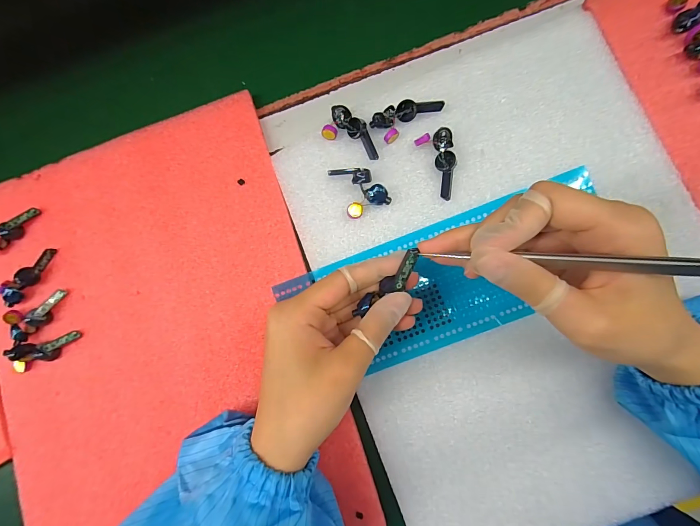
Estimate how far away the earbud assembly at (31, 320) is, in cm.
27.5
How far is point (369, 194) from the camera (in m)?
0.252
